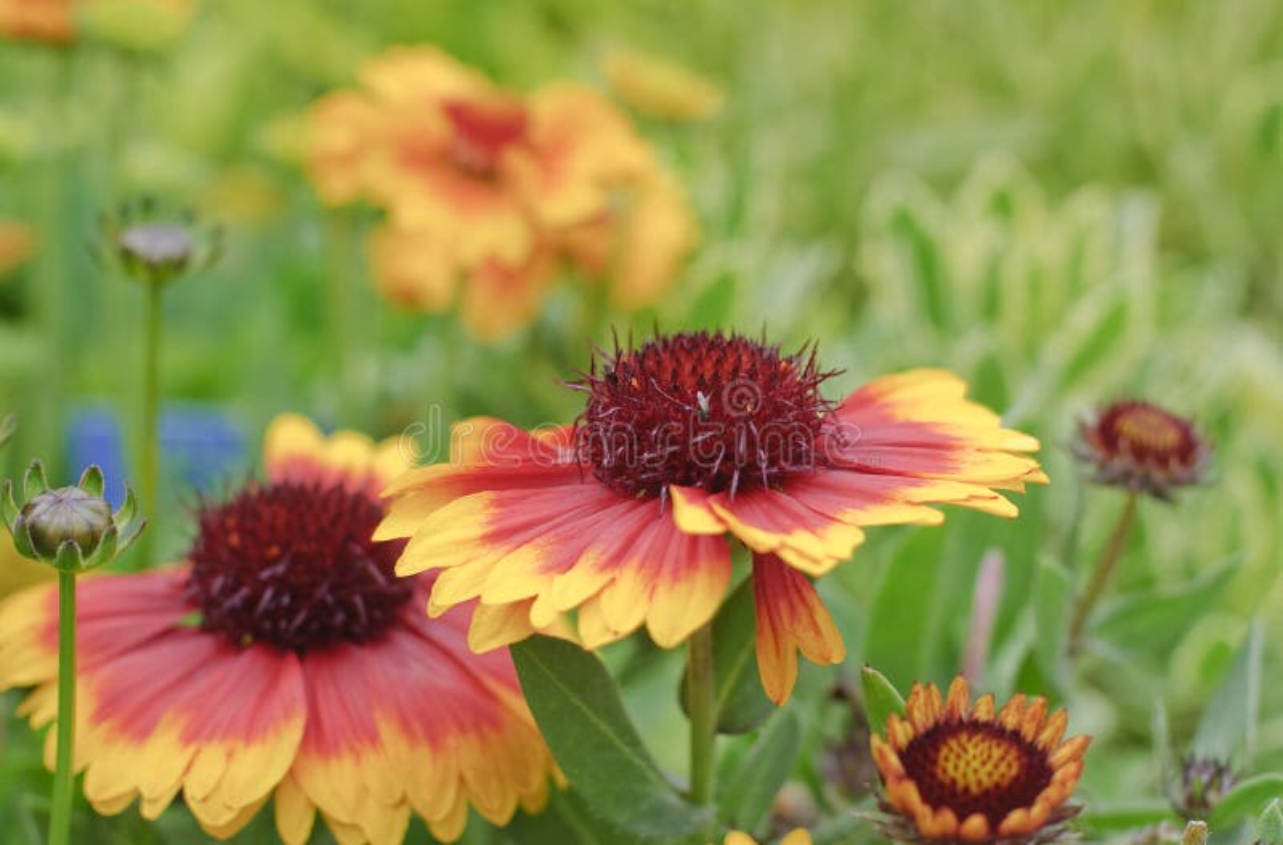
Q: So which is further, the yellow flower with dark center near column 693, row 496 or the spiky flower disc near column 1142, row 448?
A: the spiky flower disc
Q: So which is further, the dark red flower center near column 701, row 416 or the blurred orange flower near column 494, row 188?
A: the blurred orange flower
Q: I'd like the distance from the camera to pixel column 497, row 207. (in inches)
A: 18.2 in
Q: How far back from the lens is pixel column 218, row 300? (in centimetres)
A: 65.8 cm
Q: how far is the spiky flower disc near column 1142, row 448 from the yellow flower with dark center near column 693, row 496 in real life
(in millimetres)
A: 92 mm
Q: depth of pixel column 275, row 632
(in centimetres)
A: 31.2 cm
